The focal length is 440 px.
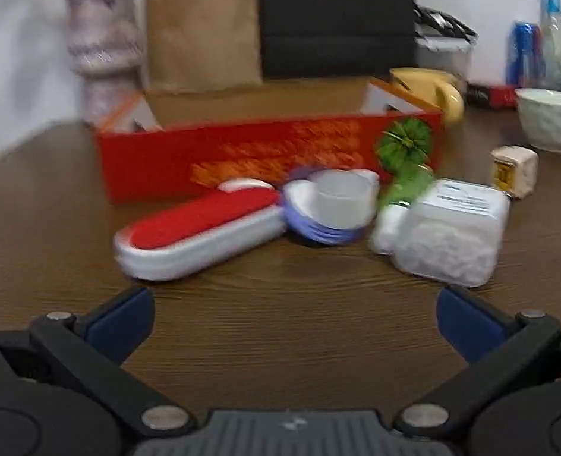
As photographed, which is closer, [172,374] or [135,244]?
[172,374]

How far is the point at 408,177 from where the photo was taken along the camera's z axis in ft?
1.18

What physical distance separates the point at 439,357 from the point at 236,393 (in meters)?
0.10

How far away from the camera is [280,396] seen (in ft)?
0.65

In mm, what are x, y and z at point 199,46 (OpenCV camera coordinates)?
(-141, -305, 701)

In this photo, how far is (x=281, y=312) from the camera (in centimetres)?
25.7

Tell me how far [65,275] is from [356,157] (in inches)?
10.75

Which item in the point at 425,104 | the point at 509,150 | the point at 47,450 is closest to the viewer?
the point at 47,450

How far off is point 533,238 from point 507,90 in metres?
0.53

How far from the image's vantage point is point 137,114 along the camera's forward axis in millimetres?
511

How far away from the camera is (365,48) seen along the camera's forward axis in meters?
0.67

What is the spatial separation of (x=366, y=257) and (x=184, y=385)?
0.16m

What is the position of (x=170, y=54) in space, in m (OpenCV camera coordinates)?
(-0.194, -0.298, 0.715)

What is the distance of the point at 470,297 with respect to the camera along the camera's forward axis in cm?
12.1

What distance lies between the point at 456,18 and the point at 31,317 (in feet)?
2.79

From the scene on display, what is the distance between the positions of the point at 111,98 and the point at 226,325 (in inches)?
23.27

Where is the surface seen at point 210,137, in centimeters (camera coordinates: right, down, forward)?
(-6.2, -7.9, 38.1)

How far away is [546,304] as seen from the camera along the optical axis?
9.31 inches

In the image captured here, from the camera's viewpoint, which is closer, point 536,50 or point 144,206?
point 144,206

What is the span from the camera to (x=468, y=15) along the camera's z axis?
2.452 ft

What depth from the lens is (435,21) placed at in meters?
0.67

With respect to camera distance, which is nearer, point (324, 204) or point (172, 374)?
point (172, 374)

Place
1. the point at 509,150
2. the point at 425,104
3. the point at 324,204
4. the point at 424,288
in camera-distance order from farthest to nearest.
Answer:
the point at 425,104, the point at 509,150, the point at 324,204, the point at 424,288
